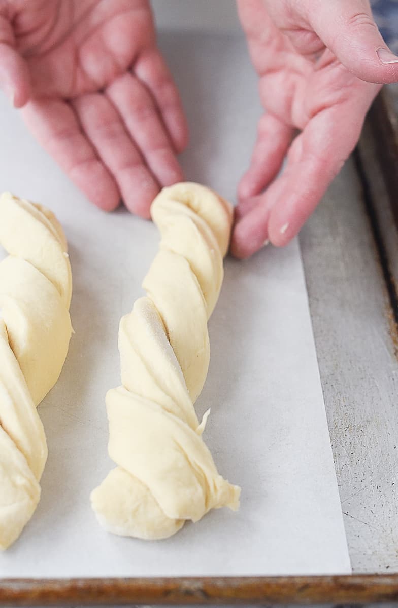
Quick check: how far is the point at (275, 415) from the twisted dough stick seen at (169, 378)? (in millimeters) Roughly is fine. Digits only. Answer: 57
How far is the twisted dough stick seen at (169, 378) from where the picture was taken? (in millimeters) Roughly is fine. Digits only. Answer: 386
Can you tell how far the point at (49, 50) is from the camera? (in millimeters) Roughly is fine. Digits only. Answer: 512
The point at (275, 415) is it farther from camera than the point at (372, 261)? (Y/N) Answer: N
Estimate the camera's range to the point at (148, 72). (in millimeters) Roughly is fine. Digits only. Answer: 525
Distance, the point at (49, 50) to the point at (148, 72)? (in millimeters) Roughly is fine. Digits only. Answer: 57
